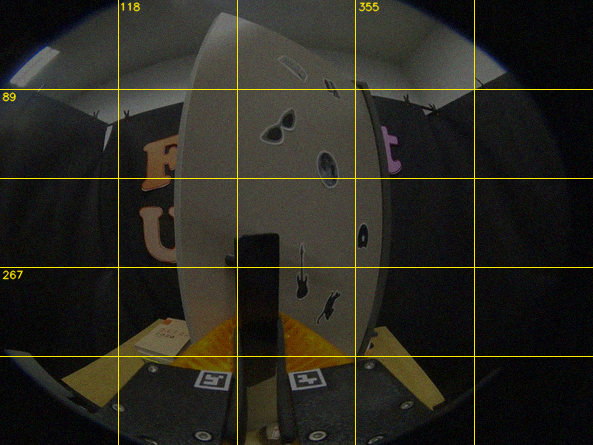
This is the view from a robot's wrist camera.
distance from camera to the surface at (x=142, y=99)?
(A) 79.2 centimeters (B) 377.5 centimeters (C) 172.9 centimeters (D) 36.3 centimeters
A
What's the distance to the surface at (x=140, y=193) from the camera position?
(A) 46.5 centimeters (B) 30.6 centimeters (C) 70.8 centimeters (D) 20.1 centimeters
C
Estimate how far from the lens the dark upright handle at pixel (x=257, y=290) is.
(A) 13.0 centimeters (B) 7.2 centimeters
A
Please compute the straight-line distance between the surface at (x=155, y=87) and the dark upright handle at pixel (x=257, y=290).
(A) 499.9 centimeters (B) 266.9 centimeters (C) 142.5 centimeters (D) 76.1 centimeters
C
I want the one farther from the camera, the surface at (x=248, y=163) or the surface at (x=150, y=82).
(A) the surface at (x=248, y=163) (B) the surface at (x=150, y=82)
B
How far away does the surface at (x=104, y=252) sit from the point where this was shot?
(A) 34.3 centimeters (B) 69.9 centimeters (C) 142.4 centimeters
B
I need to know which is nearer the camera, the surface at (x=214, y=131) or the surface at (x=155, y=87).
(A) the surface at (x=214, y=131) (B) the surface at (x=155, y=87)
A
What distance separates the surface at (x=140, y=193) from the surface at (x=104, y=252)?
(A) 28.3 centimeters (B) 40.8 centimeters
B
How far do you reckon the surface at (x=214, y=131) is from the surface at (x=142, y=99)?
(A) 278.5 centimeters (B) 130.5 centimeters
B
